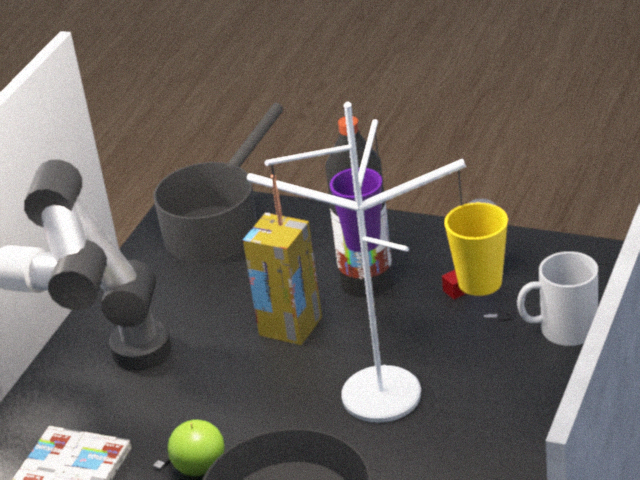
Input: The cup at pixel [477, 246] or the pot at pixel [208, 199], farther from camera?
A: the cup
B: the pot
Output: B
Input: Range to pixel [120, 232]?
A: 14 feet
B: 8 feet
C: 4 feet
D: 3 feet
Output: A
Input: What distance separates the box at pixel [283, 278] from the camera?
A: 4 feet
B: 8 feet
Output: B
